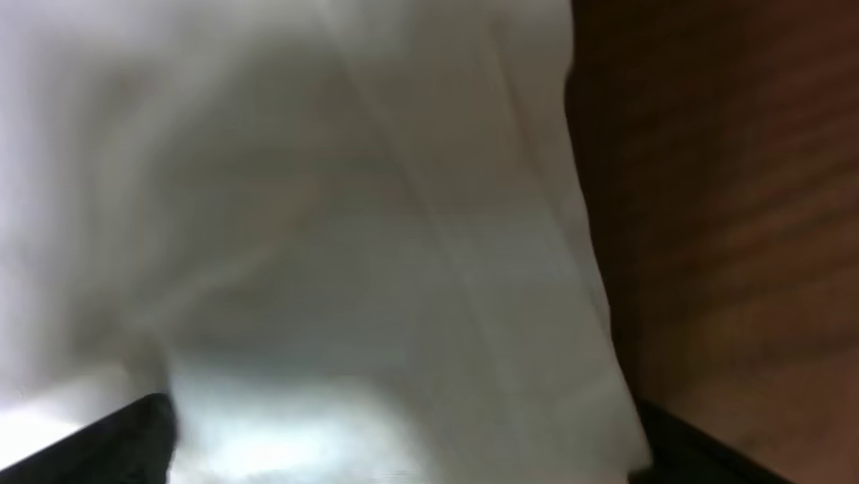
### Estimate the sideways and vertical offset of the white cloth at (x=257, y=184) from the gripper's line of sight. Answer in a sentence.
You'd go 2.5 cm left and 4.9 cm up.

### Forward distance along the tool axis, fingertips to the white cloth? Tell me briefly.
1.0 cm forward.

